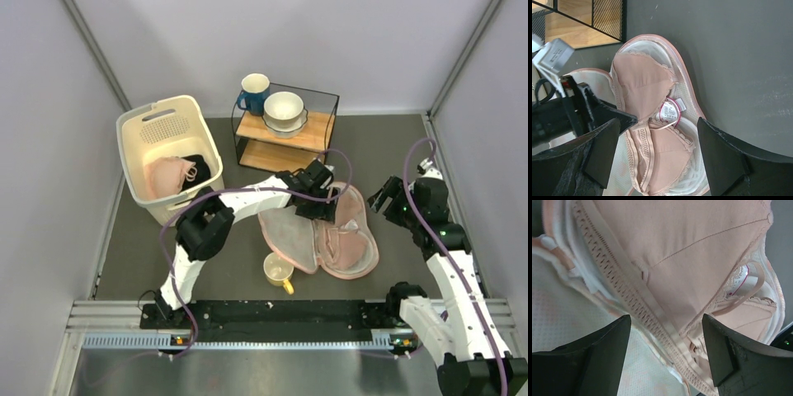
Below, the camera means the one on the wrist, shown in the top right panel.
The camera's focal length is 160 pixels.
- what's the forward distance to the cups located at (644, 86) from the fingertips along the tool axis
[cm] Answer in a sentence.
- The remaining forward travel before the fingers are even with the cups located at (644, 86) is 13.0 centimetres.
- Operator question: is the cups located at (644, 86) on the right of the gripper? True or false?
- false
